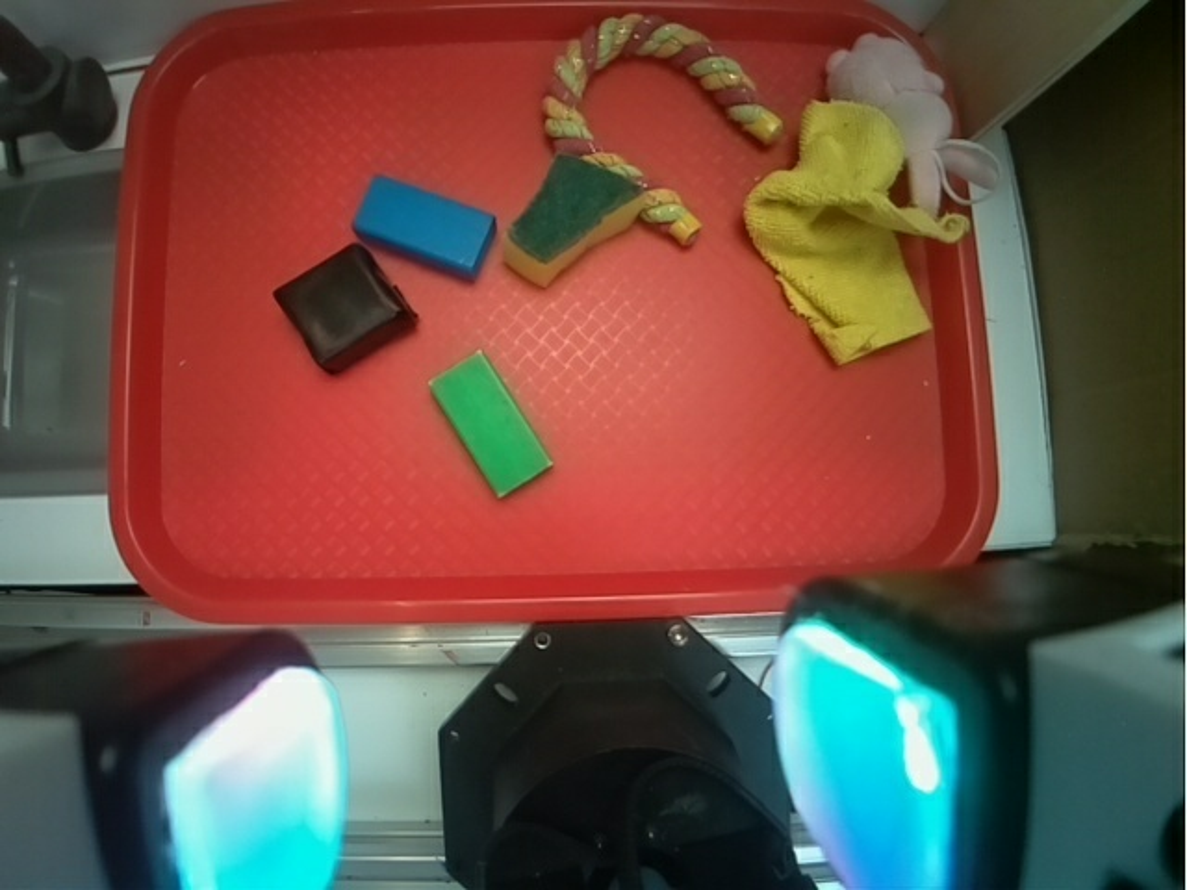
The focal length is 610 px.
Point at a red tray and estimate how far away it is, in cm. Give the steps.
Position in the image: (167, 538)
Opposite edges: (116, 314), (982, 305)
Span in pixels = sqrt((982 - 116)**2 + (314 - 305)**2) = 866 px
Real span ~ 40.8 cm
Depth = focal length * real span / span in pixels = 610 * 40.8 / 866 = 28.7 cm
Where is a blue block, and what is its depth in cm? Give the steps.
Position in the image: (425, 227)
Opposite edges: (362, 204), (487, 249)
Span in pixels = sqrt((487 - 362)**2 + (249 - 204)**2) = 133 px
Real span ~ 6.2 cm
Depth = focal length * real span / span in pixels = 610 * 6.2 / 133 = 28.4 cm
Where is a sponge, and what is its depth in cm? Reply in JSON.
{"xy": [570, 216], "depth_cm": 26.2}
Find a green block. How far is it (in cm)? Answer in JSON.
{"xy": [488, 425], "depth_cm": 26.8}
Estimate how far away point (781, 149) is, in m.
0.298
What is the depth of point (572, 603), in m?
0.268
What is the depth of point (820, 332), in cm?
28.8
